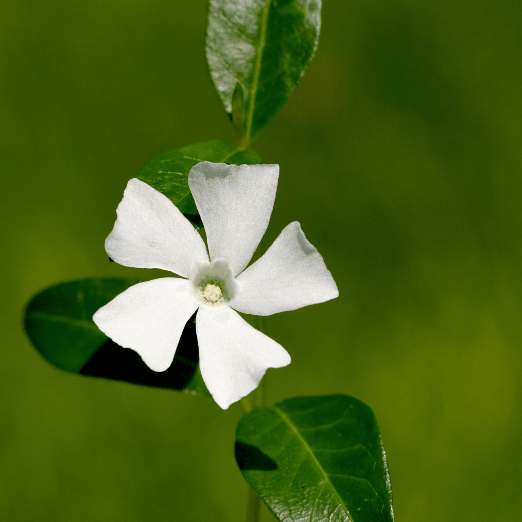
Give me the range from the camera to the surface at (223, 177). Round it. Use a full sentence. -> The photo places the surface at (223, 177) at a depth of 0.10 m.
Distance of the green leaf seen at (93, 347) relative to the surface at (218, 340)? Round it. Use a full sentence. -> Measured point to point, the surface at (218, 340) and the green leaf seen at (93, 347) are 0.03 m apart.
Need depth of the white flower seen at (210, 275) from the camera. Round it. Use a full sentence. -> The estimated depth of the white flower seen at (210, 275) from the camera is 0.10 m.
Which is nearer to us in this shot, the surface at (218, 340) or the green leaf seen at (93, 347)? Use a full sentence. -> Looking at the surface at (218, 340) and the green leaf seen at (93, 347), the camera sits closer to the surface at (218, 340).
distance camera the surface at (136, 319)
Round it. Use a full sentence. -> In this image, the depth of the surface at (136, 319) is roughly 0.10 m.
